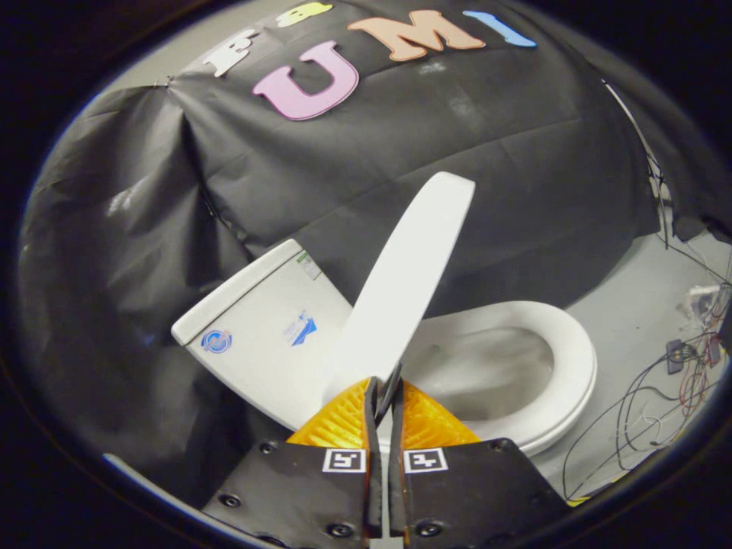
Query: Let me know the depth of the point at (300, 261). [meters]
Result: Approximately 0.452 meters
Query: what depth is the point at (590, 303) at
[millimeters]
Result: Approximately 541 millimeters
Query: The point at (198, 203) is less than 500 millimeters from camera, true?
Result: No
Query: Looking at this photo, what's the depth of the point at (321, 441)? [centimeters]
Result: Approximately 7.7 centimeters
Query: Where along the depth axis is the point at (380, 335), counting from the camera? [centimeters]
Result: Approximately 13.0 centimeters
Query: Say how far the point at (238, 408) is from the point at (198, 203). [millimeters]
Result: Approximately 635 millimeters
